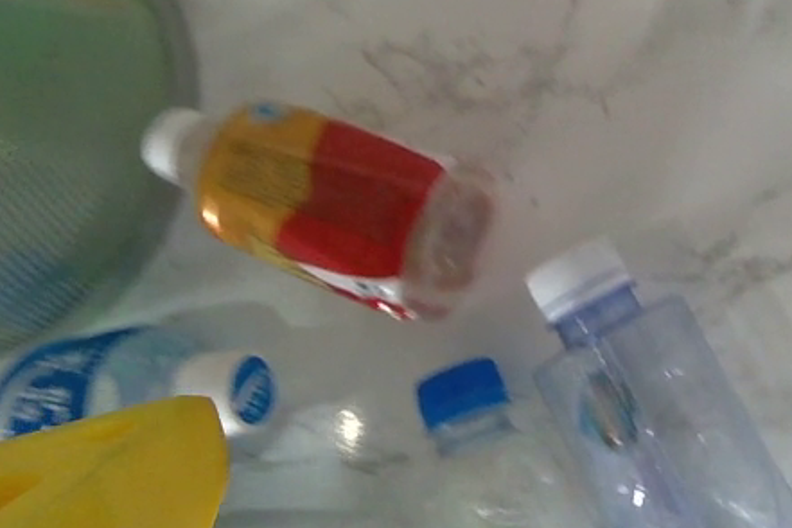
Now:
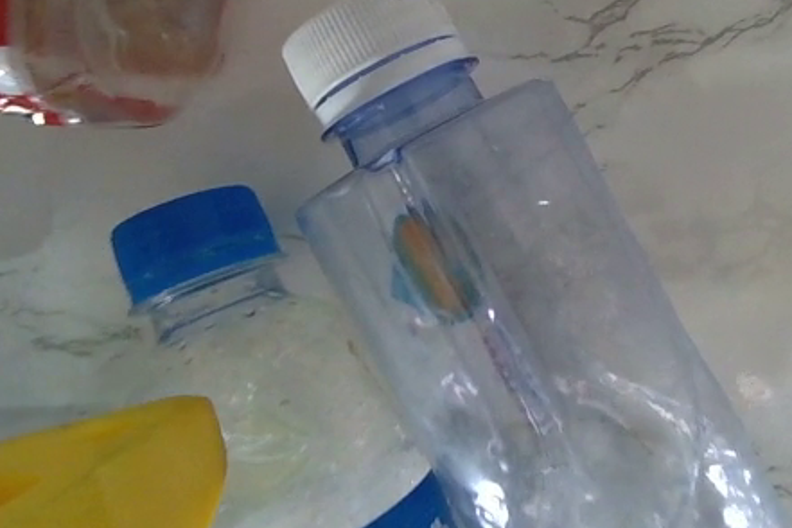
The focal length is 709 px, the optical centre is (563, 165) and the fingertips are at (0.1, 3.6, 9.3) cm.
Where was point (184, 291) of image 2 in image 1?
[456, 423]
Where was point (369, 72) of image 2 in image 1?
[576, 291]
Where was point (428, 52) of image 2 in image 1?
[609, 279]
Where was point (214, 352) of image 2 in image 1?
[474, 463]
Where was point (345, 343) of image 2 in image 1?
[553, 461]
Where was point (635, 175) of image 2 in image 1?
[737, 356]
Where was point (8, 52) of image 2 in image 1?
[396, 281]
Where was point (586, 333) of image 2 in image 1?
[707, 461]
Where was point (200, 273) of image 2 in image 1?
[466, 412]
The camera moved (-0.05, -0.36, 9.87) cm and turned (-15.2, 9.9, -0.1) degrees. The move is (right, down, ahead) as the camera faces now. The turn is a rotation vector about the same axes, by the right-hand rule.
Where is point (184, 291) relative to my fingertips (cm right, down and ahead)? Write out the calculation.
In image 1: (456, 423)
Lens distortion: small
Corrected for the turn = (456, 423) rotated by (15.2, -9.9, 0.1) degrees = (335, 230)
Disparity in x = 335 − 184 = 151 px
Pixels from centre = 335 − 563 = -228 px
Depth = (focal length × move right − pixels from centre × move ahead) / disparity = (709 × (-0.05) − (-228) × 9.87) / 151 = (-35.45 − (-2250.36)) / 151 = 2214.91 / 151 = 14.7 cm
Right of the camera = (x − centre x) × depth / focal length = (184 − 563) × 14.7 / 709 = -7.9 cm
Down from the camera = (y − centre y) × depth / focal length = (291 − 165) × 14.7 / 709 = 2.6 cm
From the fingertips = (right, down, depth) − fingertips = (-7.9, 2.6, 14.7) − (0.1, 3.6, 9.3) = (-8.0, -1.0, 5.4) cm
Would the fingertips close on that exact spot? no
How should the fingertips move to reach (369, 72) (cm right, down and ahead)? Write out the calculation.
In image 1: (576, 291)
Lens distortion: small
Corrected for the turn = (576, 291) rotated by (15.2, -9.9, 0.1) degrees = (452, 101)
Disparity in x = 452 − 369 = 83 px
Pixels from centre = 452 − 563 = -111 px
Depth = (focal length × move right − pixels from centre × move ahead) / disparity = (709 × (-0.05) − (-111) × 9.87) / 83 = (-35.45 − (-1095.57)) / 83 = 1060.12 / 83 = 12.8 cm
Right of the camera = (x − centre x) × depth / focal length = (369 − 563) × 12.8 / 709 = -3.5 cm
Down from the camera = (y − centre y) × depth / focal length = (72 − 165) × 12.8 / 709 = -1.7 cm
From the fingertips = (right, down, depth) − fingertips = (-3.5, -1.7, 12.8) − (0.1, 3.6, 9.3) = (-3.6, -5.3, 3.5) cm
Would the fingertips close on that exact spot? no
